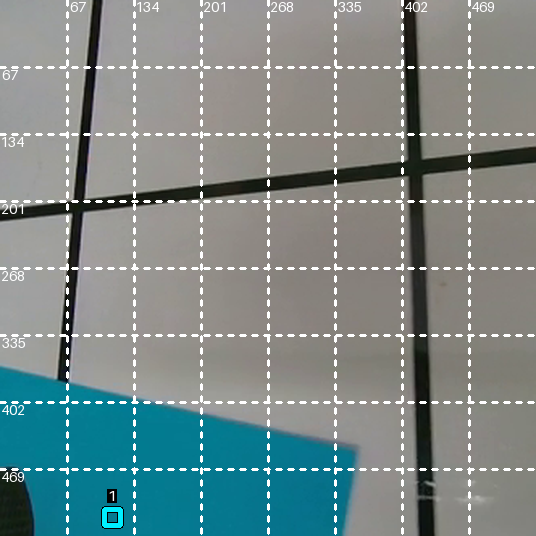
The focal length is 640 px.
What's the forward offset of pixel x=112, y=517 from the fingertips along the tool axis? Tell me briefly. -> Around 4.8 centimetres forward.
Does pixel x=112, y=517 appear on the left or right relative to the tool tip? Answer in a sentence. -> The answer is left.
